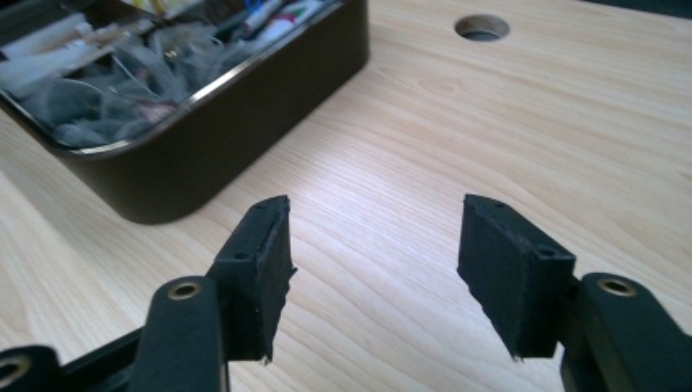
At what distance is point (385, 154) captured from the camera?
0.244m

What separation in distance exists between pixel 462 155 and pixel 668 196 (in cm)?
11.8

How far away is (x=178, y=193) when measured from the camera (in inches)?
8.32

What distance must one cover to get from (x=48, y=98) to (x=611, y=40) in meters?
0.429

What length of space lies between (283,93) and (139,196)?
4.32 inches

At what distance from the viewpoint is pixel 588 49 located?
29.4 cm

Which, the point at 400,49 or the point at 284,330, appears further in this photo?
the point at 400,49

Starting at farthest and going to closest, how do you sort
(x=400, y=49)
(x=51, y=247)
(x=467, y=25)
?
(x=467, y=25) → (x=400, y=49) → (x=51, y=247)

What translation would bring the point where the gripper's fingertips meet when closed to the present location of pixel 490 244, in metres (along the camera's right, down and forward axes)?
(0.026, 0.003, -0.028)

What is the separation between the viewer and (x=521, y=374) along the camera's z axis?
0.158 meters

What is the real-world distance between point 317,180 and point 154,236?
4.24 inches

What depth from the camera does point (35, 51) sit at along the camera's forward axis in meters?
0.296

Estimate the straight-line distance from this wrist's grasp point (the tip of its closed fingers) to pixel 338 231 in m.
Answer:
0.100

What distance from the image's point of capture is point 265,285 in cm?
7.4

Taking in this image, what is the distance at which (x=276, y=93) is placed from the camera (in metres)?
0.235

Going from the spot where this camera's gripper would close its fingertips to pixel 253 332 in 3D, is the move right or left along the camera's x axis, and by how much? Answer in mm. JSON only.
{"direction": "left", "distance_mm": 28}

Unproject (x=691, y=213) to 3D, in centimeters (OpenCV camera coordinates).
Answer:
(19.5, 0.9, 19.8)

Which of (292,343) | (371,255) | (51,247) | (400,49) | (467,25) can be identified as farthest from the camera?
(467,25)

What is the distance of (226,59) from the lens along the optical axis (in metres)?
0.228

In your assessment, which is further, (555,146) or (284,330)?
(555,146)

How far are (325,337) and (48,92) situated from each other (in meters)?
0.235

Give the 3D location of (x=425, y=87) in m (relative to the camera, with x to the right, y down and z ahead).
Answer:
(0.065, -0.088, 0.283)

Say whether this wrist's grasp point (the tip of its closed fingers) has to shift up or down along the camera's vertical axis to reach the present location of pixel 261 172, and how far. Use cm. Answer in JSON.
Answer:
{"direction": "up", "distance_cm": 2.5}

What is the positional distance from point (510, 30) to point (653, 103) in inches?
5.16

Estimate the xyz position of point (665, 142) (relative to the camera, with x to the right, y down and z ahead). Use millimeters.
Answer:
(209, -35, 229)

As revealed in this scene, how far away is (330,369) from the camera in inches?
6.53

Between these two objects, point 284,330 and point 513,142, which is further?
point 513,142
